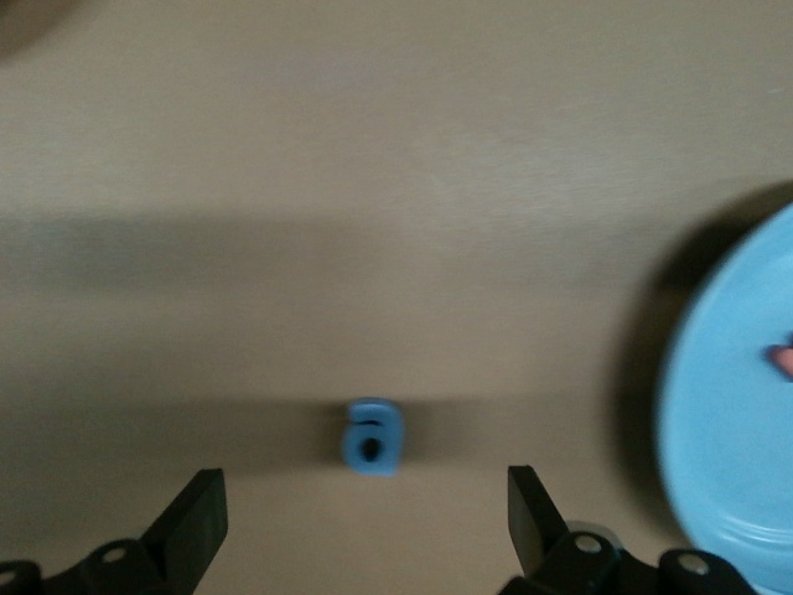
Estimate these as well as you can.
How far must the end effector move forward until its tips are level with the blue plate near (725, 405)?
About 55 millimetres.
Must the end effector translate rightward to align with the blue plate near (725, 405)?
Yes.
